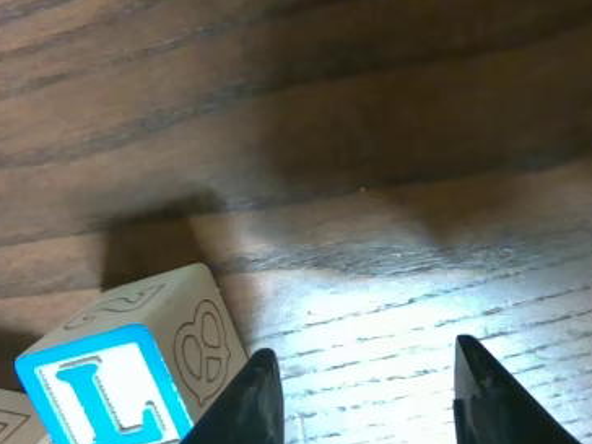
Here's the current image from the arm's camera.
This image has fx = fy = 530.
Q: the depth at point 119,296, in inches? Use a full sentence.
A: The distance between the camera and point 119,296 comes out to 4.9 inches.
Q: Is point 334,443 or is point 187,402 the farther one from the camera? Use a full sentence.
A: Seen from the camera, of point 334,443 and point 187,402 the further one is point 334,443.
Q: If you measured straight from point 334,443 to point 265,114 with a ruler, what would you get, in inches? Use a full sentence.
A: A straight line from point 334,443 to point 265,114 would be 3.3 inches long.
